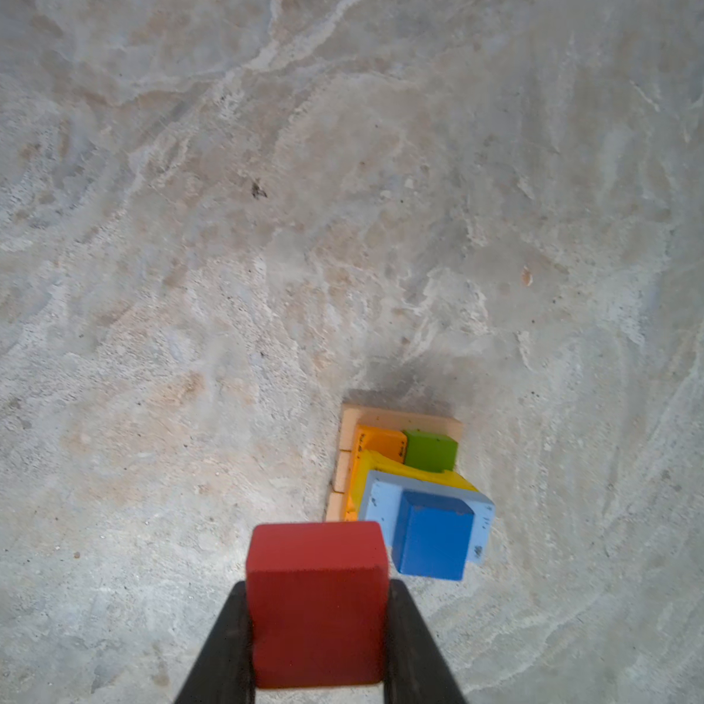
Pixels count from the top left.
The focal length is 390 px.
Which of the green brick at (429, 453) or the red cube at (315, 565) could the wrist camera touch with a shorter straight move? the red cube
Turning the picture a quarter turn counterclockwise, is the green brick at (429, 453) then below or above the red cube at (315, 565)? above
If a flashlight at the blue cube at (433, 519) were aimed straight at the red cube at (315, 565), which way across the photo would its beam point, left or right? left
